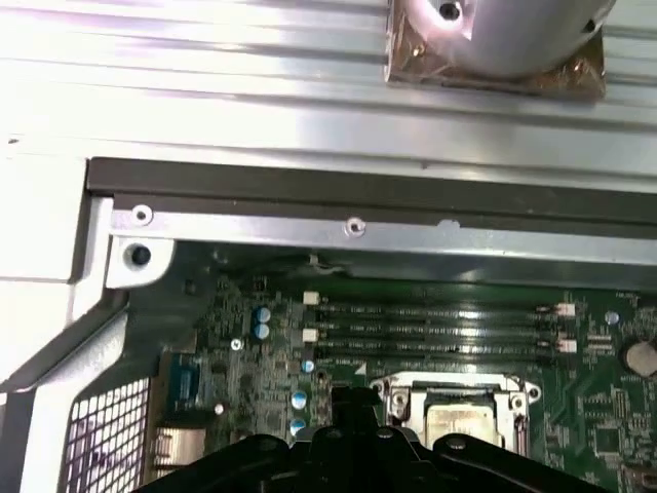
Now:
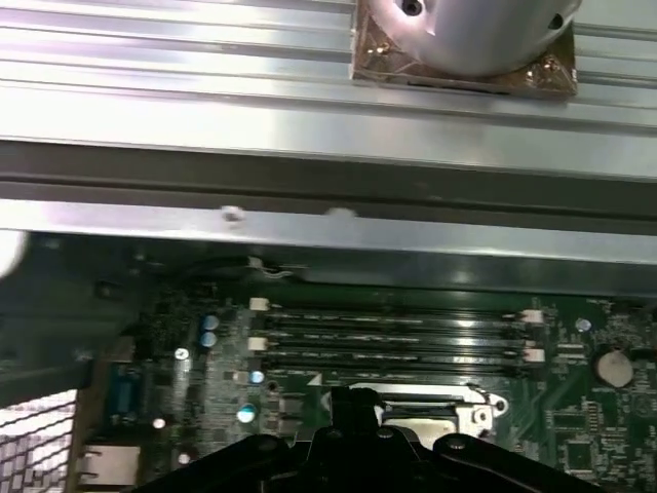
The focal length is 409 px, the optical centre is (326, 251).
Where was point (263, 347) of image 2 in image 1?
[314, 338]
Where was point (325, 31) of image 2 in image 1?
[362, 33]
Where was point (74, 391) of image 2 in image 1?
[147, 380]
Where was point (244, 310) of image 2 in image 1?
[294, 304]
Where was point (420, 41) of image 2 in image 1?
[455, 45]
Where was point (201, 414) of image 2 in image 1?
[255, 401]
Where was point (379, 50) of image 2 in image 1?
[415, 53]
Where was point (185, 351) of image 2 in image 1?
[239, 342]
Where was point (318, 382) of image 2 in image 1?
[364, 371]
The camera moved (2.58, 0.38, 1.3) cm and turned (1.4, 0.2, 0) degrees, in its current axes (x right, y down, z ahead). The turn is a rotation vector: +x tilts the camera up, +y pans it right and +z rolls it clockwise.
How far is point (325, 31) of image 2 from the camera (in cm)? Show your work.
Same point in image 1: (362, 33)
Lens distortion: small
Without the rotation = (362, 33) rotated by (-1.4, -0.2, 0) degrees = (360, 46)
Shift in x = 360 − 325 = 35 px
Pixels from centre = 360 − 326 = 34 px
Depth = (focal length × move right − pixels from centre × move ahead) ÷ shift = (409 × 2.58 − 34 × 1.3) ÷ 35 = (1055.22 − 44.2) ÷ 35 = 1011.02 ÷ 35 = 28.9 cm
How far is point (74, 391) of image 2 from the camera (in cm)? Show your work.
Same point in image 1: (147, 380)
Lens distortion: small
Without the rotation = (147, 380) rotated by (-1.4, -0.2, 0) degrees = (144, 391)
Shift in x = 144 − 74 = 70 px
Pixels from centre = 144 − 326 = -182 px
Depth = (focal length × move right − pixels from centre × move ahead) ÷ shift = (409 × 2.58 − (-182) × 1.3) ÷ 70 = (1055.22 − (-236.6)) ÷ 70 = 1291.82 ÷ 70 = 18.5 cm
